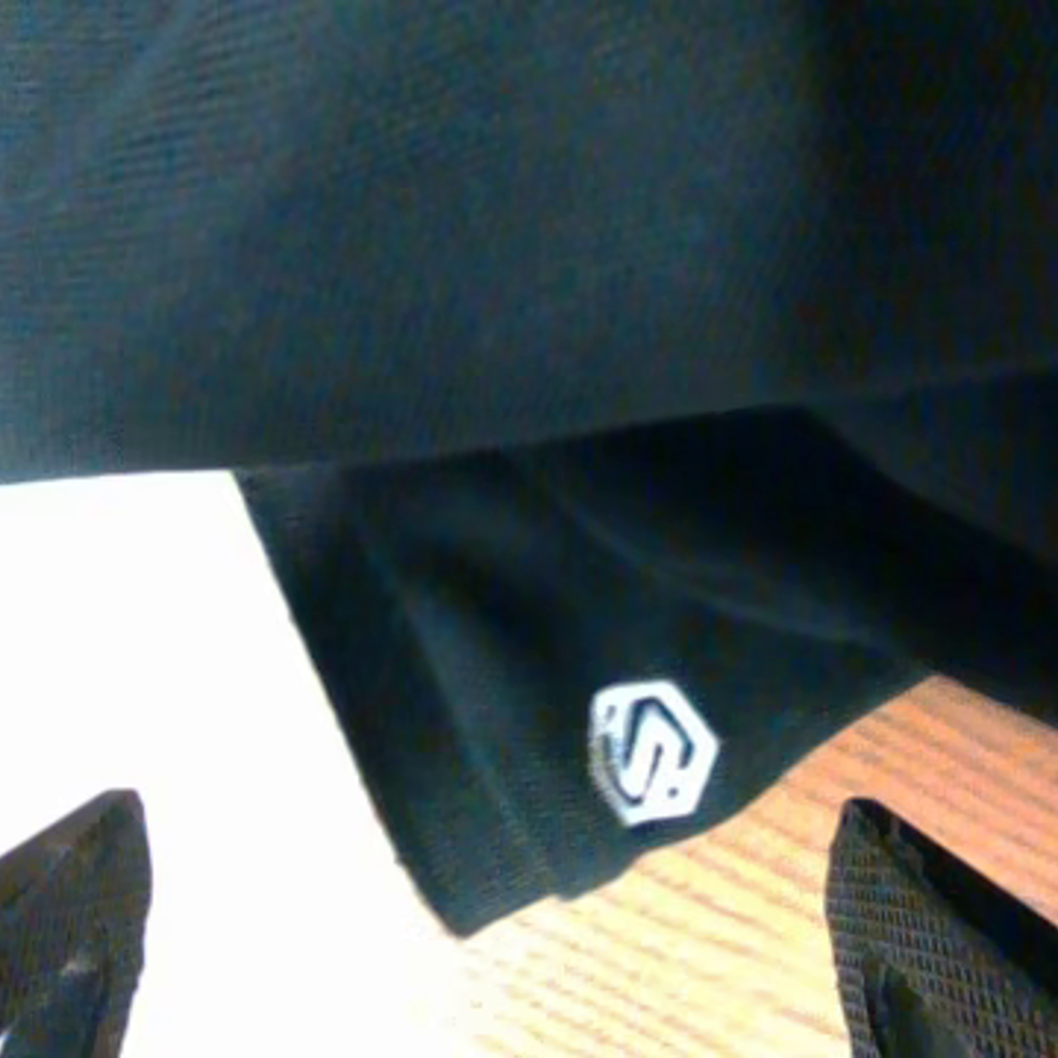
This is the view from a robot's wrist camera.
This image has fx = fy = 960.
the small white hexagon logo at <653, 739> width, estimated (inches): 0.6
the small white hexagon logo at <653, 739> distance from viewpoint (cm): 11.3
